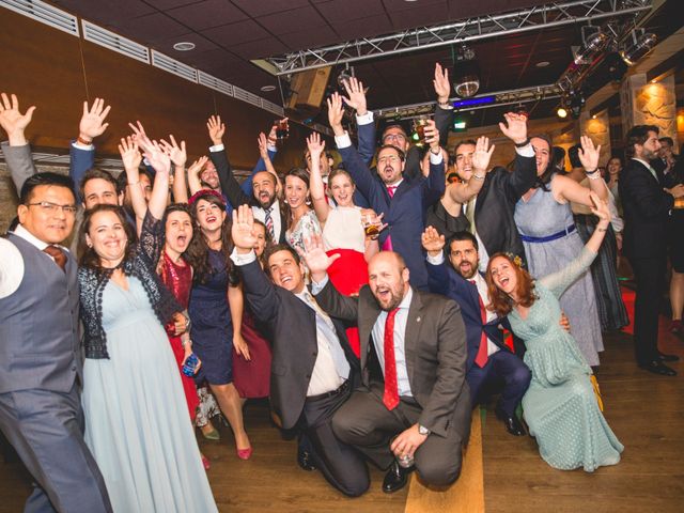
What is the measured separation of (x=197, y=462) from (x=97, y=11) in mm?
4082

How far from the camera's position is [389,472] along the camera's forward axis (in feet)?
8.05

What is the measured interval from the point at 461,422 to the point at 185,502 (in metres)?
1.34

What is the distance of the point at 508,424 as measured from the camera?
2801 millimetres

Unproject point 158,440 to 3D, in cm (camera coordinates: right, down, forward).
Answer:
(-75, 75, 191)

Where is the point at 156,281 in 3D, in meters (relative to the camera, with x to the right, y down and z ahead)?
(-0.82, 0.11, 2.05)

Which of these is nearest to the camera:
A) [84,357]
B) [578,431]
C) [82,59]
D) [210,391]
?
[84,357]

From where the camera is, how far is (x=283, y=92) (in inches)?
295

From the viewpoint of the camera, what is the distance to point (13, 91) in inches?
139

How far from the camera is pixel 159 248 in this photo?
220cm

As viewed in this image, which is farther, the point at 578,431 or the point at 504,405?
the point at 504,405

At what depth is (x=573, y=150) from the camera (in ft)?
18.9

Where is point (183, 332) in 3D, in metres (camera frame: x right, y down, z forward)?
(-0.85, 0.41, 2.49)

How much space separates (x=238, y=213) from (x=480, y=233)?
5.55 ft

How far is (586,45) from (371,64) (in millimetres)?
3087

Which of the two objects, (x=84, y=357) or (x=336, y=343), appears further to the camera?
(x=336, y=343)

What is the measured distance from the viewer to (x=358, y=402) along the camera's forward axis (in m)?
2.49

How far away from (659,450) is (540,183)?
5.51 ft

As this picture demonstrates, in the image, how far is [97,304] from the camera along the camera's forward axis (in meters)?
1.85

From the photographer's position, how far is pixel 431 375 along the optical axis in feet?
7.67

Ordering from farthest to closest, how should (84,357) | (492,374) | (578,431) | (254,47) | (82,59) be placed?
(254,47) → (82,59) → (492,374) → (578,431) → (84,357)

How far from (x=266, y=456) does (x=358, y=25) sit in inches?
177

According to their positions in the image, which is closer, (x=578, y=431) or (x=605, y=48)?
(x=578, y=431)
